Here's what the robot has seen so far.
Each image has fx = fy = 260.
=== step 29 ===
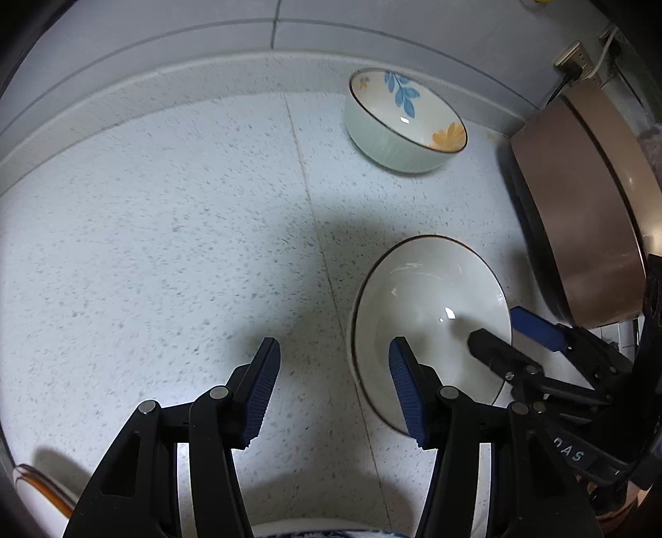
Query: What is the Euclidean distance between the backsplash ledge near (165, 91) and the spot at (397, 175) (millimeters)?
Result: 232 mm
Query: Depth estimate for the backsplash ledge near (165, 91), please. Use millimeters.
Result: 146 mm
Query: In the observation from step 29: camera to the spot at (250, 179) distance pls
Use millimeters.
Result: 169 mm
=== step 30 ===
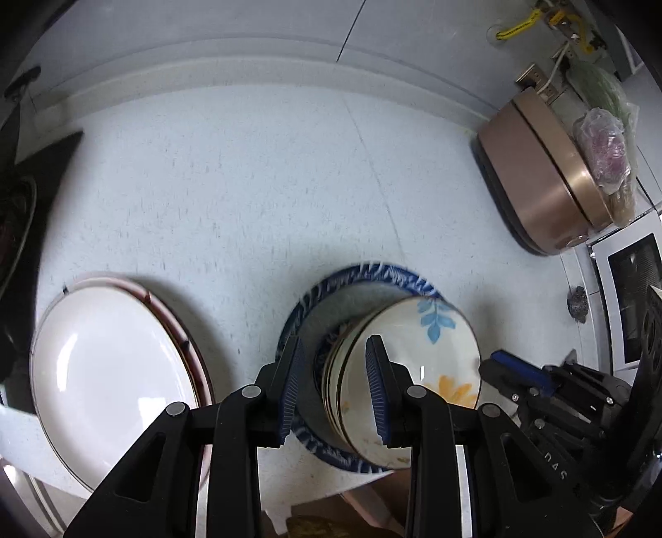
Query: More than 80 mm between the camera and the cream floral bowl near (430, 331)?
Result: Yes
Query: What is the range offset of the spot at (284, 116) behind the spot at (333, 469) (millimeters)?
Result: 108 mm
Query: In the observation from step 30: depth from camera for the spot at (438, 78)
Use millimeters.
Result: 304 mm
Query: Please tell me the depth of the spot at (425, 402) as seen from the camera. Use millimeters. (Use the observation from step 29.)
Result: 70 mm
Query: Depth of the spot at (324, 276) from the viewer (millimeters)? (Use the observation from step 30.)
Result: 220 mm
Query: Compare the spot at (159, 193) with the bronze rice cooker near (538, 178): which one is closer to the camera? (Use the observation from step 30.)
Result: The spot at (159, 193)
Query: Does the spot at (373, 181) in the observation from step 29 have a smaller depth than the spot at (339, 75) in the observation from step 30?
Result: Yes
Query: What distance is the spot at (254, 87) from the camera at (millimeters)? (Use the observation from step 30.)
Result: 274 mm
